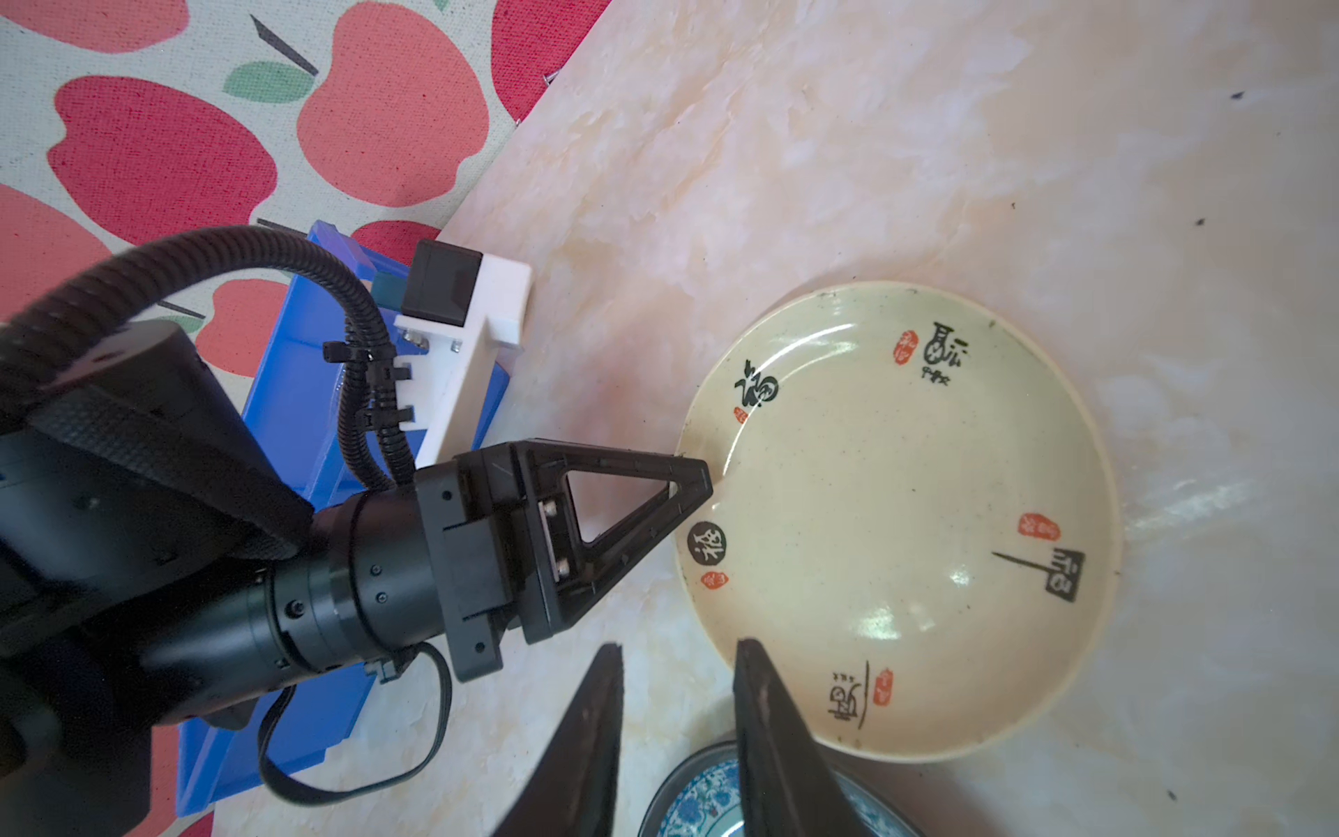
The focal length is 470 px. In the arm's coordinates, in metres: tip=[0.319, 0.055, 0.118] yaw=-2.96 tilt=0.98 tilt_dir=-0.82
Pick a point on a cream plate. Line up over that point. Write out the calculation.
Cream plate: pixel (904, 536)
Going straight down, the gripper lands at: (849, 615)
Offset right in the picture ~ 0.023 m
Offset up in the picture ~ 0.026 m
Picture right, in the arm's axes = (cos(yaw), sin(yaw)) = (cos(-2.96), sin(-2.96)) = (-0.984, -0.181)
Picture up, in the arm's axes = (-sin(yaw), cos(yaw)) = (0.181, -0.984)
Move = offset right * picture right + offset up * picture up = 0.023 * (-0.984, -0.181) + 0.026 * (0.181, -0.984) = (-0.018, -0.030) m
Target = tip + move = (0.319, 0.055) + (-0.018, -0.030) = (0.301, 0.025) m
Distance to move = sqrt((-0.018)**2 + (-0.030)**2) = 0.035 m
Lined up before moving (within 0.02 m)? 0.035 >= 0.02, so no
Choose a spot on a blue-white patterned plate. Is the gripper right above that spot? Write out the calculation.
Blue-white patterned plate: pixel (694, 806)
Going straight down, the gripper lands at: (849, 615)
Offset right in the picture ~ -0.067 m
Offset up in the picture ~ -0.069 m
Picture right, in the arm's axes = (cos(yaw), sin(yaw)) = (cos(-2.96), sin(-2.96)) = (-0.984, -0.181)
Picture up, in the arm's axes = (-sin(yaw), cos(yaw)) = (0.181, -0.984)
Move = offset right * picture right + offset up * picture up = -0.067 * (-0.984, -0.181) + (-0.069) * (0.181, -0.984) = (0.053, 0.080) m
Target = tip + move = (0.319, 0.055) + (0.053, 0.080) = (0.372, 0.135) m
Distance to move = sqrt(0.053**2 + 0.080**2) = 0.096 m
Lined up (within 0.02 m)? 0.096 >= 0.02, so no
